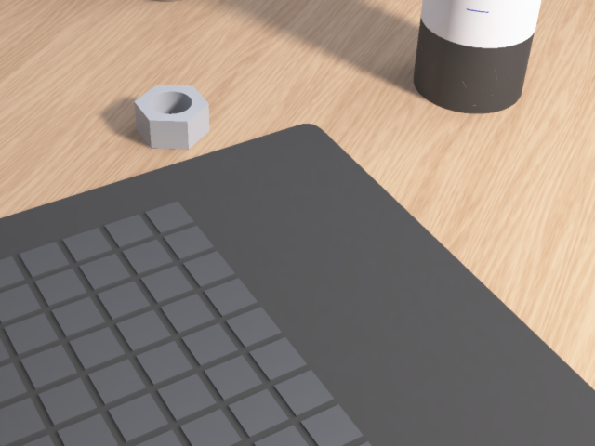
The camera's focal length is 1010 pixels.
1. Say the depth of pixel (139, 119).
About 50.5 cm.
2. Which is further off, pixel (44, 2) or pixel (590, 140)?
Pixel (44, 2).
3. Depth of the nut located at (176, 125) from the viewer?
About 49.4 cm.
